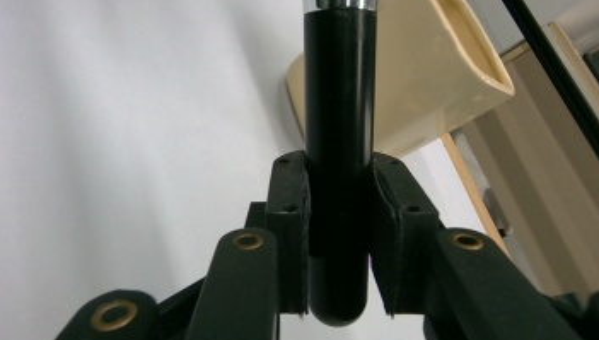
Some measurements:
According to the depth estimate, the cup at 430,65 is 7 inches from the camera.
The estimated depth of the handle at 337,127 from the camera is 3 inches.
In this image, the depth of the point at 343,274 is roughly 3 inches.
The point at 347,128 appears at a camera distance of 3 inches.
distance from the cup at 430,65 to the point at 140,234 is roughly 6 inches
